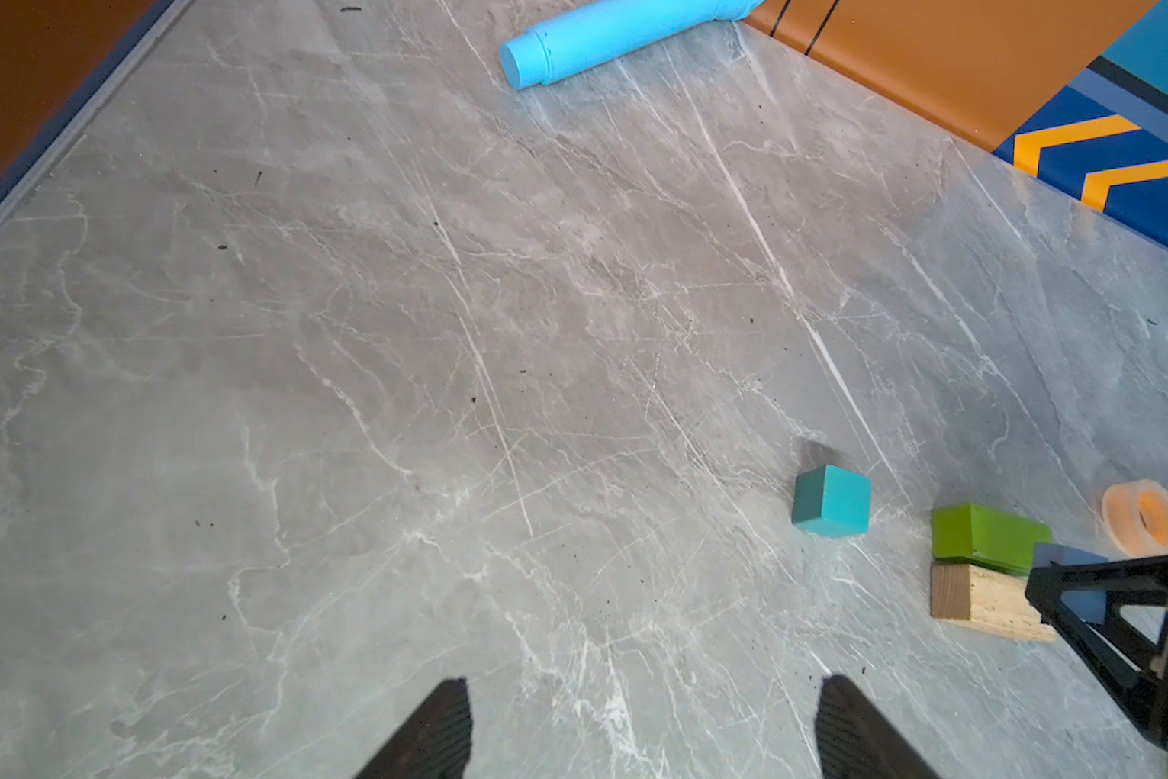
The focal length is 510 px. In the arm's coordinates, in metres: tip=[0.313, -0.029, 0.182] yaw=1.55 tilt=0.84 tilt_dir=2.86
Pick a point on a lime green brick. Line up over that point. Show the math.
Lime green brick: pixel (982, 535)
Where the gripper would land: (541, 649)
Gap right in the picture: about 0.248 m
Gap up in the picture: about 0.054 m
Picture right, in the arm's axes = (cos(yaw), sin(yaw)) = (cos(1.55), sin(1.55)) = (0.021, 1.000)
Picture up, in the arm's axes = (-sin(yaw), cos(yaw)) = (-1.000, 0.021)
Move = gap right * picture right + gap up * picture up = 0.248 * (0.021, 1.000) + 0.054 * (-1.000, 0.021) = (-0.049, 0.249) m
New position = tip + move = (0.313, -0.029) + (-0.049, 0.249) = (0.264, 0.220) m
Distance to move = sqrt((-0.049)^2 + 0.249^2) = 0.254 m
Lined up before moving (within 0.02 m)? 0.254 >= 0.02, so no
